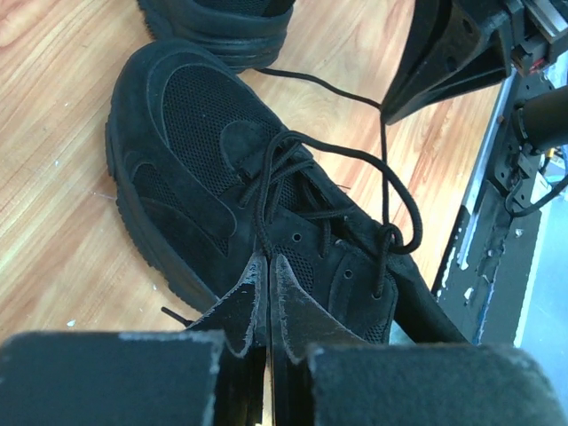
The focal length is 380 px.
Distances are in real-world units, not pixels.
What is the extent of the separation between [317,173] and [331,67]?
17.1 cm

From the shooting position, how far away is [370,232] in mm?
184

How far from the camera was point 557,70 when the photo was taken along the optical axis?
0.53 m

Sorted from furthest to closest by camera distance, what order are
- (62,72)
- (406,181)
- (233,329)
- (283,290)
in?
(406,181)
(62,72)
(283,290)
(233,329)

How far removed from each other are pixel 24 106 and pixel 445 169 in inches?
13.84

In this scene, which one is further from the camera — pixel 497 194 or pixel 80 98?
pixel 497 194

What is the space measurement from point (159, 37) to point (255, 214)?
142 millimetres

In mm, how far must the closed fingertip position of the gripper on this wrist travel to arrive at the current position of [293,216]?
42

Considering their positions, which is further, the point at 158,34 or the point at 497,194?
the point at 497,194

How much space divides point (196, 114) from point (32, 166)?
0.325 ft

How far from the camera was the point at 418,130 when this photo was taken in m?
0.37

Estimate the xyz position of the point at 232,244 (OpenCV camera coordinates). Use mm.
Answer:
(-26, 16, 189)

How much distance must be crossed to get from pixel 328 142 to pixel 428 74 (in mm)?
105

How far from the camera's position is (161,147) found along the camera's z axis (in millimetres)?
186

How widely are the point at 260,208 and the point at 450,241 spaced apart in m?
0.26

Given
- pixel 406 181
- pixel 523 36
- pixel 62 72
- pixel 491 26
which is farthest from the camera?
pixel 406 181

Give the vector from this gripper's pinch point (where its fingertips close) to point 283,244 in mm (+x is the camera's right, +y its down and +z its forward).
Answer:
(5, -4, 37)

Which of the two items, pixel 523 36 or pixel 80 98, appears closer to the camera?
pixel 523 36

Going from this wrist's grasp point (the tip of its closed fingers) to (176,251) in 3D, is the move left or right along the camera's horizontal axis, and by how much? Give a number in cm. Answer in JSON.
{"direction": "left", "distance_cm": 5.2}

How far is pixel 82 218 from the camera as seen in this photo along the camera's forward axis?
0.21 m

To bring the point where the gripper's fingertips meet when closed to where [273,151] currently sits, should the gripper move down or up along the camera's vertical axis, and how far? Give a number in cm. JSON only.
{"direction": "up", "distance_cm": 5.0}

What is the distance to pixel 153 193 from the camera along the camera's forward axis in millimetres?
193

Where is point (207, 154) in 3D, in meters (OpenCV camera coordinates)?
(-0.037, -0.028, 0.186)

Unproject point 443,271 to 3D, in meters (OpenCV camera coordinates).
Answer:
(0.149, 0.055, 0.362)

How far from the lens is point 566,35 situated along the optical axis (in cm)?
15.8

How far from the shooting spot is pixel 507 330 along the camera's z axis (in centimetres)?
39.1

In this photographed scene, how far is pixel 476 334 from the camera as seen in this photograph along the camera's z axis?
0.37 metres
